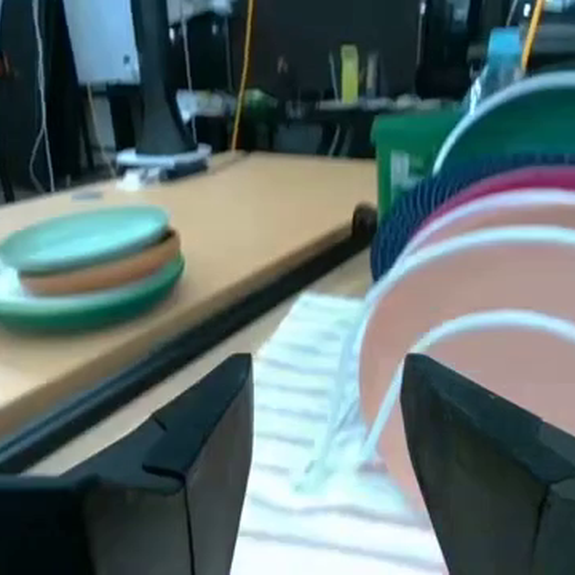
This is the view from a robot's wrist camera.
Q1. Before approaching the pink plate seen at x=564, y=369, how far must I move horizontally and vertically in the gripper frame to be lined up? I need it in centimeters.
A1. right by 12.2 / down by 6.0

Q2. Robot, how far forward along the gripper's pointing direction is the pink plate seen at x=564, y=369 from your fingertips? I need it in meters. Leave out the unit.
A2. 0.117

